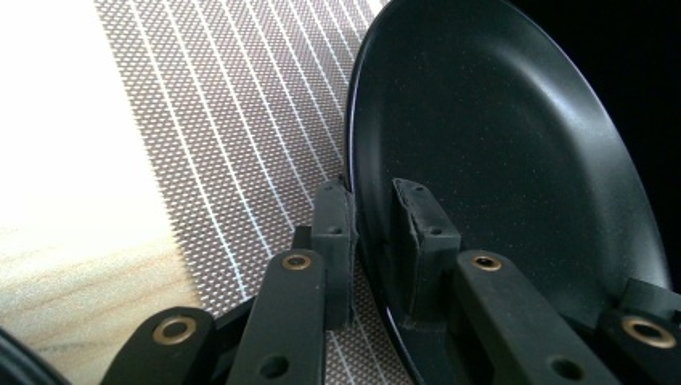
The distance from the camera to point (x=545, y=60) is 21.5 centimetres.
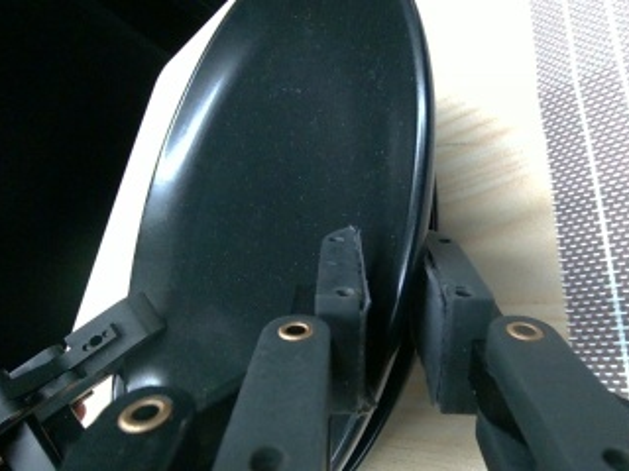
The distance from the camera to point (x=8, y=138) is 107.2 centimetres.
